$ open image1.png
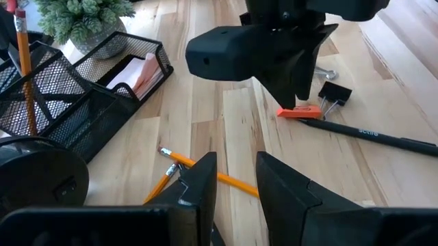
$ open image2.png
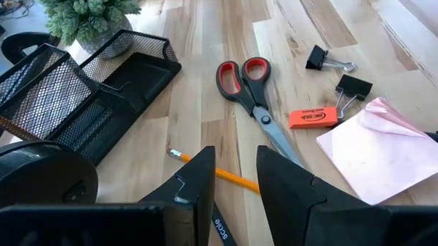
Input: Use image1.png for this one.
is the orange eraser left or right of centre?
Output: right
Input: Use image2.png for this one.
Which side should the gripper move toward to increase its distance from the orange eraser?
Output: left
